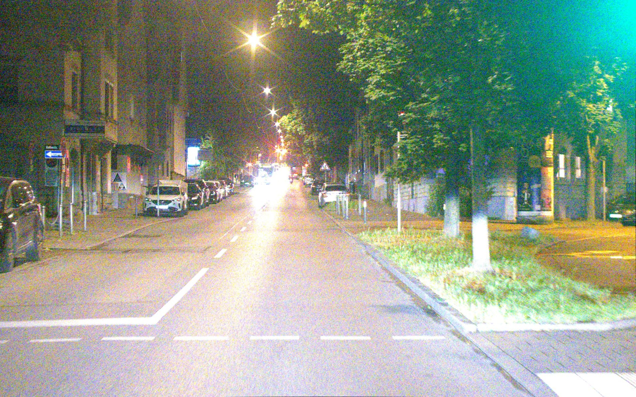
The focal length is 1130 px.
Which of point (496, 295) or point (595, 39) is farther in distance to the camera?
point (595, 39)

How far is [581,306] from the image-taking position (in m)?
12.3

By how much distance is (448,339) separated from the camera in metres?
10.9

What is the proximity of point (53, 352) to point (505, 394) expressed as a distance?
426 cm

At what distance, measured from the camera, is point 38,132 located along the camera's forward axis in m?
45.3

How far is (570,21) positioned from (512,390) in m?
9.58

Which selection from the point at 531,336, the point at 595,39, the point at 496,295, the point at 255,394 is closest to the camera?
the point at 255,394

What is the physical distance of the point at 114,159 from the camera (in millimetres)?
55878

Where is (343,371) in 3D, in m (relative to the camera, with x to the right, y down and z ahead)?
(0.22, 1.42, 9.16)

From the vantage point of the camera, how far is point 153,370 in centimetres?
912

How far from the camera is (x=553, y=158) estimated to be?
43.9 meters

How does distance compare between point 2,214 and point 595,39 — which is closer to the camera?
point 595,39

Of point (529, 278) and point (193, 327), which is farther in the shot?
point (529, 278)

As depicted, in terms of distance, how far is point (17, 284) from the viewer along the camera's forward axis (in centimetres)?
1750

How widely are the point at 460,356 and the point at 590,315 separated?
2.25 meters

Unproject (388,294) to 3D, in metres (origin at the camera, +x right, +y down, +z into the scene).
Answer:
(0.98, 1.35, 15.39)

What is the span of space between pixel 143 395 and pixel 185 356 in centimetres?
170

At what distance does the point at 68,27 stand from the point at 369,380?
3246 centimetres

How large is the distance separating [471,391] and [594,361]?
1511mm

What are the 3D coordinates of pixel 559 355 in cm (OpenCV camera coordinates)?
(206, 136, 960)

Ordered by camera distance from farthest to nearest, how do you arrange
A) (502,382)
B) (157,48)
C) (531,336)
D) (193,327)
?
(157,48) > (193,327) > (531,336) > (502,382)

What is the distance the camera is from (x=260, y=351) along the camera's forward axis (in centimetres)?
1006

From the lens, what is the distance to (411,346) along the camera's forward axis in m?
10.5
